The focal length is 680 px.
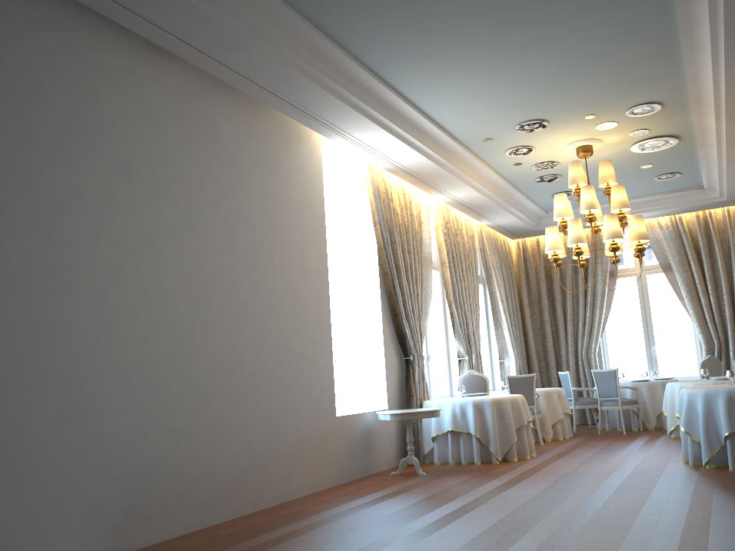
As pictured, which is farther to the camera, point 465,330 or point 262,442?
point 465,330

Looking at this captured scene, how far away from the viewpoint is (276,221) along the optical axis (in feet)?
24.2

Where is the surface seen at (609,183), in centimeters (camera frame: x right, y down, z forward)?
(346, -132, 974)

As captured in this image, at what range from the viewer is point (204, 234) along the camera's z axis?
20.7ft

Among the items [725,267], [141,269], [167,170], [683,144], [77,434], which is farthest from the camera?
[725,267]

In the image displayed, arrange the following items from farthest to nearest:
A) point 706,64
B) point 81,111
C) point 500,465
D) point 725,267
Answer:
point 725,267 → point 500,465 → point 706,64 → point 81,111

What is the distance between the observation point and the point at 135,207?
5590 millimetres

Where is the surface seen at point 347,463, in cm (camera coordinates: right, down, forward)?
(-23, 222, 806)

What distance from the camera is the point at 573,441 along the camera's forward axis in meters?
10.9

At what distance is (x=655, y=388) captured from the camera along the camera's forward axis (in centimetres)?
1210

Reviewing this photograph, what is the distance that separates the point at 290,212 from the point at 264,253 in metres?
0.75

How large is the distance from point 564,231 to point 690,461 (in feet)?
11.3

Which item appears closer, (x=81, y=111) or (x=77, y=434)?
(x=77, y=434)

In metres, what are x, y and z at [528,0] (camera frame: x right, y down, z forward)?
(1.40, -2.39, 5.91)

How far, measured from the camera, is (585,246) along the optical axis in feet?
33.2

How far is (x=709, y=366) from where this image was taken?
38.3 ft

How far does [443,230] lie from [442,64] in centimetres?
489

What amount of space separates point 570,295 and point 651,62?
772cm

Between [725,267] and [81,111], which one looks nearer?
[81,111]

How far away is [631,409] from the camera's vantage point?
12.1 m

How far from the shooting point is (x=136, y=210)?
5.59m

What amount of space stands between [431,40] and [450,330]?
632cm

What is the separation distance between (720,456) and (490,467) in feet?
8.45
